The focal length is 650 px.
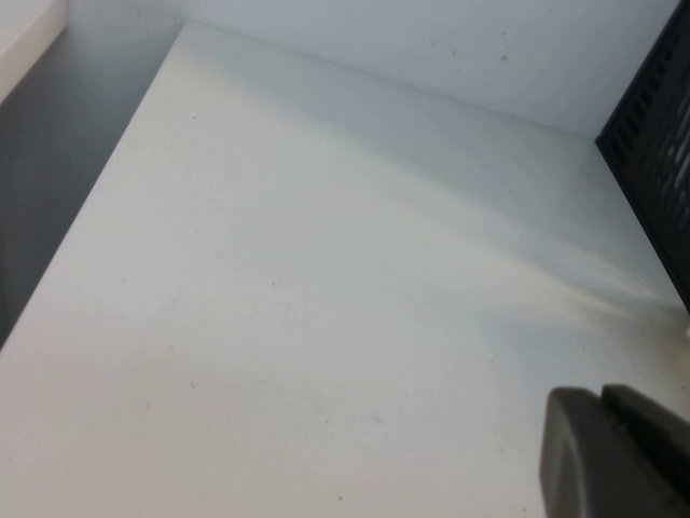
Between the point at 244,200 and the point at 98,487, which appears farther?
the point at 244,200

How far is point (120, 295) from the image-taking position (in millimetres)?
307

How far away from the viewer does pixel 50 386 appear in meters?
0.26

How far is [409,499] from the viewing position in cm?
27.5

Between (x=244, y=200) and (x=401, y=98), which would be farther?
(x=401, y=98)

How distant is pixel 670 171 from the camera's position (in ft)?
1.66

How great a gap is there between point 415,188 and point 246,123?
12.8cm

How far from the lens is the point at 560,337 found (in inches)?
15.26

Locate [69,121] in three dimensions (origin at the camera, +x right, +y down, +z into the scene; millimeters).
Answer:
(-250, -135, 606)

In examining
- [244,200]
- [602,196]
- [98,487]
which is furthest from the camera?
[602,196]

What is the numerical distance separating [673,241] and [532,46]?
20.6cm

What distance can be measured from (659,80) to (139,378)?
1.591 ft

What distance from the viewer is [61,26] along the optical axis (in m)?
0.53

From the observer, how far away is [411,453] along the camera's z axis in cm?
29.2

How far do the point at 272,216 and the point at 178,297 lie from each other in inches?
3.65

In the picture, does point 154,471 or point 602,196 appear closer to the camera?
point 154,471

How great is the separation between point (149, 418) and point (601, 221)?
0.39 metres

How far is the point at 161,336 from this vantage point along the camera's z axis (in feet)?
0.97

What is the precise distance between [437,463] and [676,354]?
20.8cm

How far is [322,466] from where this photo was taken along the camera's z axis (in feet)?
0.90

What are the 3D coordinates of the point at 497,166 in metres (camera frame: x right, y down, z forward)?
(0.127, -0.082, 0.527)

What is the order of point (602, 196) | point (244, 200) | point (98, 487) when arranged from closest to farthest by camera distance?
1. point (98, 487)
2. point (244, 200)
3. point (602, 196)

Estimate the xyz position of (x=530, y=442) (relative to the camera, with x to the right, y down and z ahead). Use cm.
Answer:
(9.3, 8.5, 31.9)
